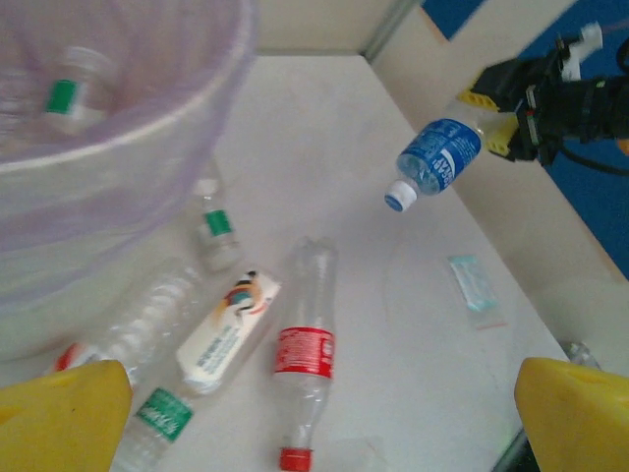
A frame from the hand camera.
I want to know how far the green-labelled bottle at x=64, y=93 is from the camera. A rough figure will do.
roughly 0.28 m

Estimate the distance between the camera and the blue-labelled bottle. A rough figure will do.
roughly 0.40 m

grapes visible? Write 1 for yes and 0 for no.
0

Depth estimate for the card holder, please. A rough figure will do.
no card holder in view

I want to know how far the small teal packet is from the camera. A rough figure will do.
roughly 0.64 m

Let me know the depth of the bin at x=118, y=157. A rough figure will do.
roughly 0.13 m

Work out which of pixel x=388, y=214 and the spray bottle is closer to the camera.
no spray bottle in this image

